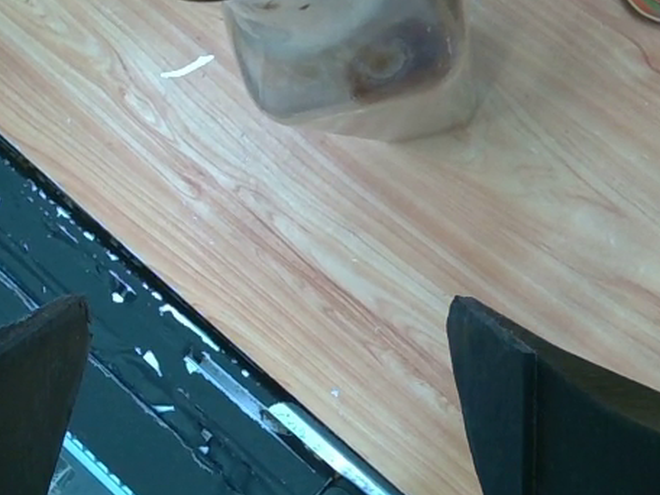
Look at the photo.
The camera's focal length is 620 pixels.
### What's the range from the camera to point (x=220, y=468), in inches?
~14.8 inches.

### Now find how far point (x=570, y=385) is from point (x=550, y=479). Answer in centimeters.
~1.5 centimeters.

